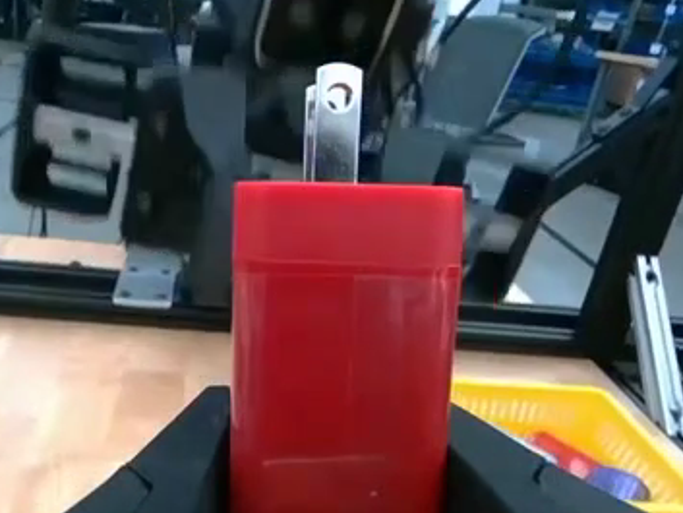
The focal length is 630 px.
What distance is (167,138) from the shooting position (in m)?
0.189

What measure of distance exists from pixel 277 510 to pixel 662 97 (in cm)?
54.3

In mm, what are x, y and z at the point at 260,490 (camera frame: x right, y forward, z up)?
(-10, 75, -29)

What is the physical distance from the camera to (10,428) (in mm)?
369

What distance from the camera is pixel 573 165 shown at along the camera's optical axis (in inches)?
21.61

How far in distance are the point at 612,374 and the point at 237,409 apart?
1.908 feet

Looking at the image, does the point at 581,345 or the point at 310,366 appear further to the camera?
the point at 581,345

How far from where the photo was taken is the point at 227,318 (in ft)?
1.752

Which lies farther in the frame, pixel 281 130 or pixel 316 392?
pixel 281 130

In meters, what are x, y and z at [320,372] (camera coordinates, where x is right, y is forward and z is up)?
(-0.003, 0.076, -0.014)

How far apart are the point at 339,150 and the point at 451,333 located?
0.030 metres

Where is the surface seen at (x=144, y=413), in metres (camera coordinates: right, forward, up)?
(-0.135, 0.410, -0.107)

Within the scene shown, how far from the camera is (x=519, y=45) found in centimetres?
163.6

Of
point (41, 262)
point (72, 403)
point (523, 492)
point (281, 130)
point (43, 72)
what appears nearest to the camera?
point (523, 492)

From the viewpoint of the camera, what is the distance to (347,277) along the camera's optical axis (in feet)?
0.249

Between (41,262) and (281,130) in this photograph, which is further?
(41,262)

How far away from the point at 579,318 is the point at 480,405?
0.756ft

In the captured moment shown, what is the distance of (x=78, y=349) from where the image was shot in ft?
1.529

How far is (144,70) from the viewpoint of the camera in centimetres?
18.9

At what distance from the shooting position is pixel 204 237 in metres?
0.191

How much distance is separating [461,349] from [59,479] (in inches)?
14.34

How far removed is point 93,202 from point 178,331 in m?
0.330

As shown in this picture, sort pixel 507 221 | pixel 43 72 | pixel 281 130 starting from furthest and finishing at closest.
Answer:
pixel 507 221, pixel 281 130, pixel 43 72
